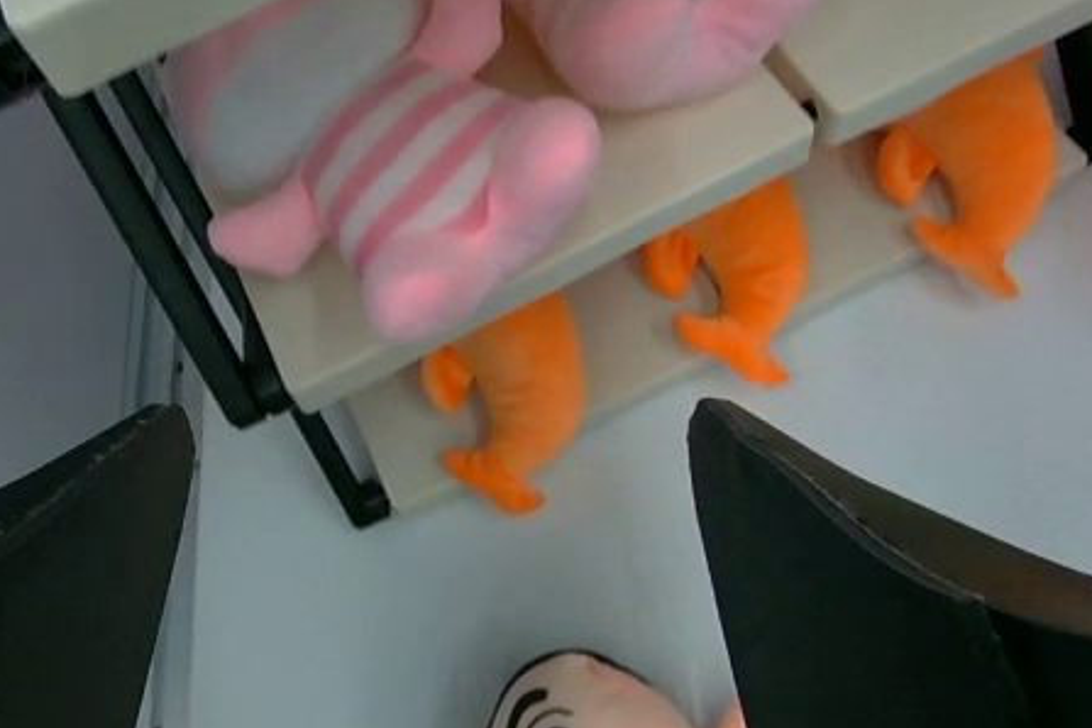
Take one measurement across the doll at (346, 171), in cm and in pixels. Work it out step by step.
Real size ≈ 11.6 cm
Opposite edges: (211, 238), (507, 93)
Apparent size = √((507 - 211)² + (238 - 93)²) = 330 px
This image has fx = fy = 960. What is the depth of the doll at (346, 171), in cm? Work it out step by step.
Distance = focal length · real size / apparent size = 960 · 11.6 / 330 = 33.7 cm
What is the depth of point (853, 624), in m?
0.089
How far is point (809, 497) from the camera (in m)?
0.101
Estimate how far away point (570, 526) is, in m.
0.550
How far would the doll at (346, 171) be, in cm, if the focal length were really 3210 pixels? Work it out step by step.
Distance = focal length · real size / apparent size = 3210 · 11.6 / 330 = 112.8 cm
